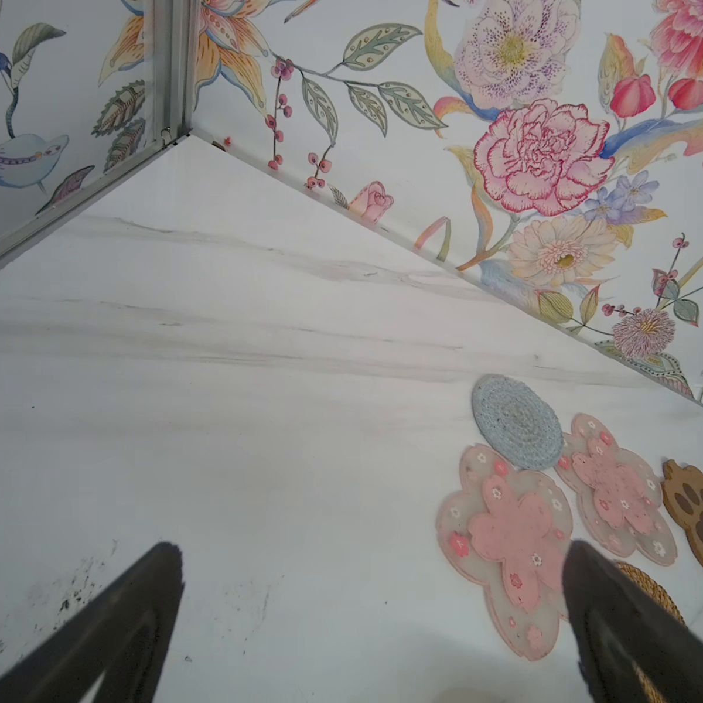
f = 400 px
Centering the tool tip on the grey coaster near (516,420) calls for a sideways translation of 0.157 m right.
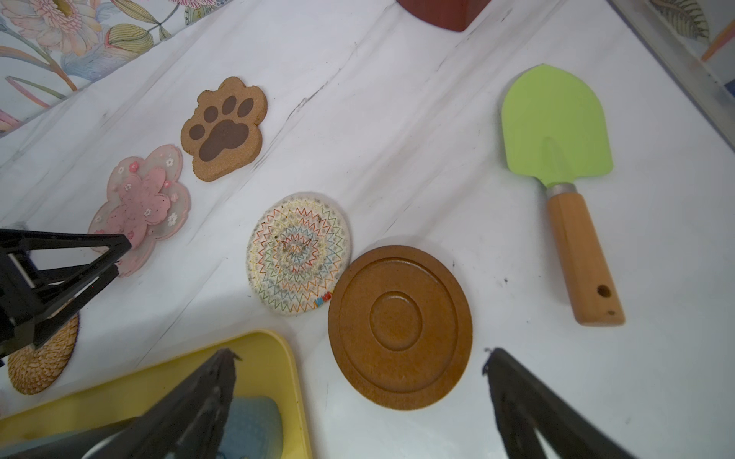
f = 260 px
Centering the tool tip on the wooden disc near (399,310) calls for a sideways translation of 0.035 m right.
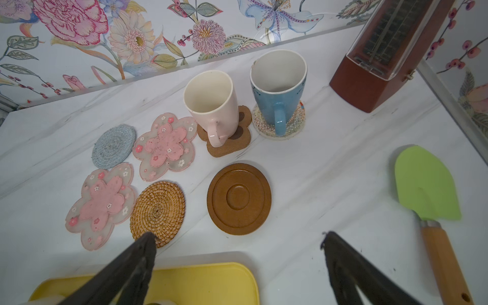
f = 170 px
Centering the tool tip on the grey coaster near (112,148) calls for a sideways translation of 0.284 m left.
